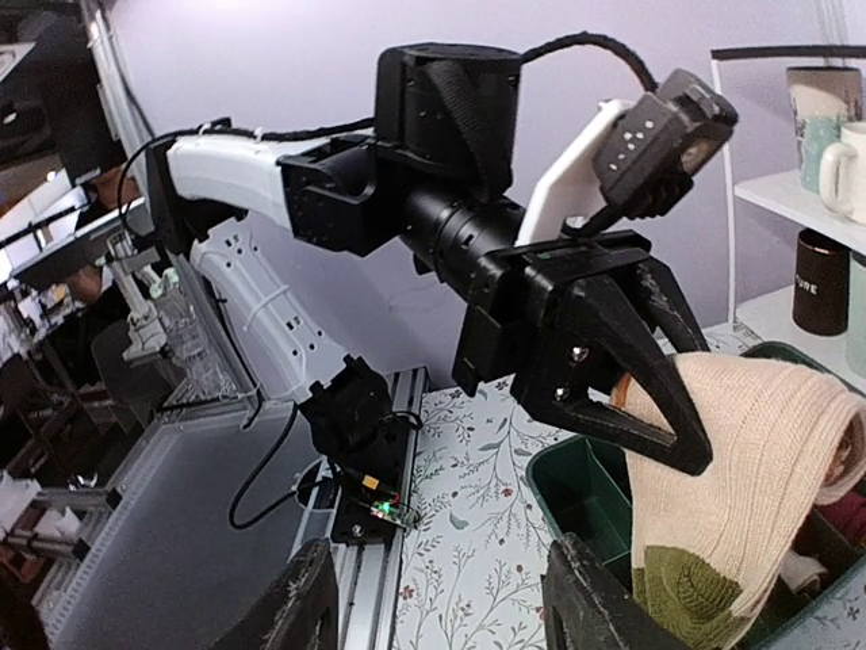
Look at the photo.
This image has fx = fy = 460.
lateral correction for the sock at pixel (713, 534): right
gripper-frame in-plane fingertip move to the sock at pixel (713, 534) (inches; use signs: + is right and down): 3.3, 0.8
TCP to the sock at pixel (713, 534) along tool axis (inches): 0.5
